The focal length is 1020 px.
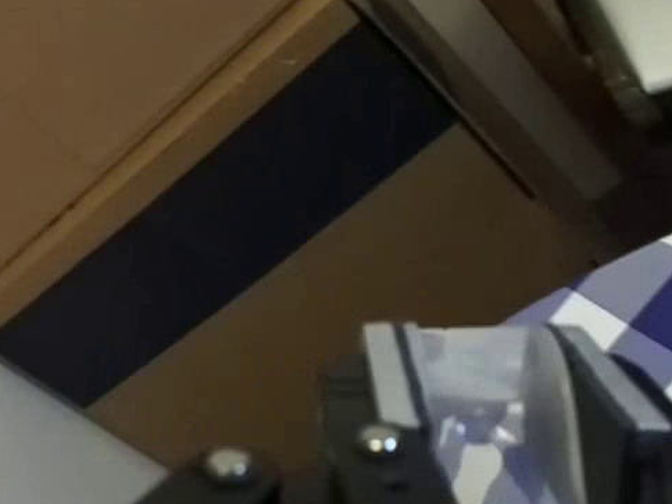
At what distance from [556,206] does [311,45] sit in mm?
336

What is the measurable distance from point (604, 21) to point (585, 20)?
0.88 inches

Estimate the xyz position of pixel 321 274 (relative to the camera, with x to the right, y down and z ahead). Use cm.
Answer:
(-1.8, 2.6, 116.3)

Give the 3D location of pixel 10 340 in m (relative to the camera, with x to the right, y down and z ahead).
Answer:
(-0.398, 0.109, 1.224)

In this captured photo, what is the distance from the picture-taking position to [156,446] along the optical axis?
1354mm

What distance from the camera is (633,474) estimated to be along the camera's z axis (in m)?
0.126

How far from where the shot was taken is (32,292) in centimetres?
115.7

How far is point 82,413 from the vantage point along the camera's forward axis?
51.55 inches

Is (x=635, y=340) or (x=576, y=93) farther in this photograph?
(x=576, y=93)

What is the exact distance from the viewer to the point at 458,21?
3.936ft

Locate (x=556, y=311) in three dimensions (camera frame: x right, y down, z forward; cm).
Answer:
(11.3, 3.1, 53.3)

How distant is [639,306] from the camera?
1.636 ft

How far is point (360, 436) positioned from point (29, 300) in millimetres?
1097

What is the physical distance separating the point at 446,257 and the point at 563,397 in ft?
3.302

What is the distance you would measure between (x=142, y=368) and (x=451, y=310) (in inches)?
15.32

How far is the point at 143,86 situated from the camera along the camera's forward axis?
40.27 inches

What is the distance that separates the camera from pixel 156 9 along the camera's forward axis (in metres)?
0.969

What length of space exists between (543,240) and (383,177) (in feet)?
0.663

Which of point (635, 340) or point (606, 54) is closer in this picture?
point (635, 340)

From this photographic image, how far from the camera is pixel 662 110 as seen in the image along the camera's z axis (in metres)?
0.865
